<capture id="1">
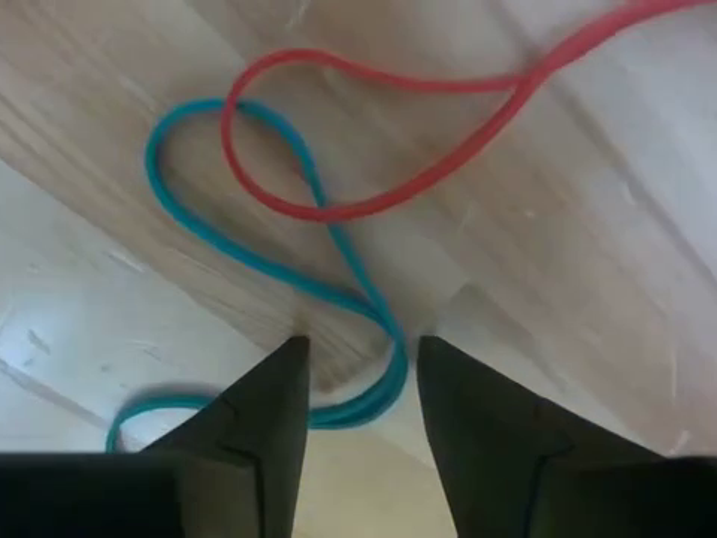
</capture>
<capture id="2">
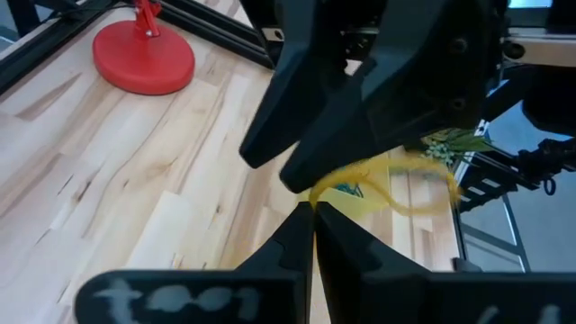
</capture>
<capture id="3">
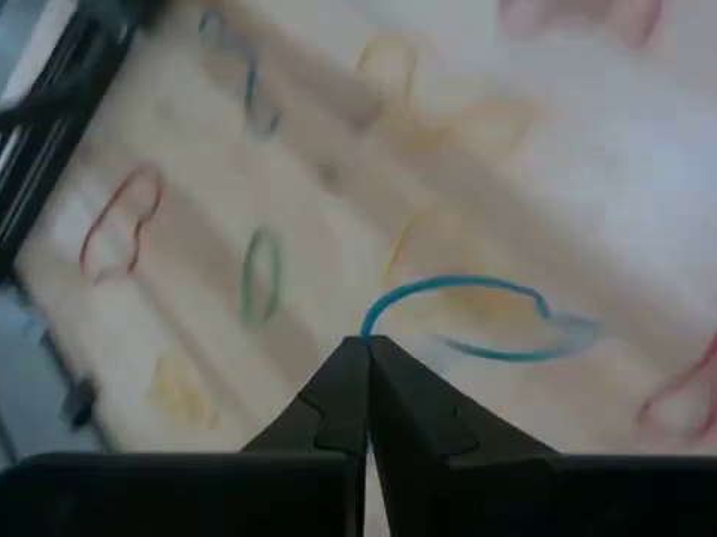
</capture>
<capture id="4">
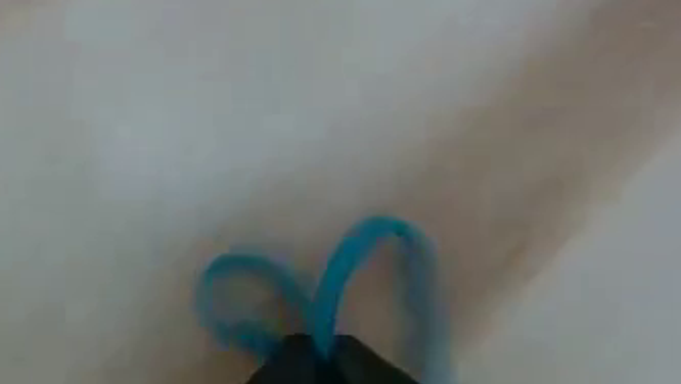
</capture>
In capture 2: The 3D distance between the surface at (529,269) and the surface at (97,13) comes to 2.516 m.
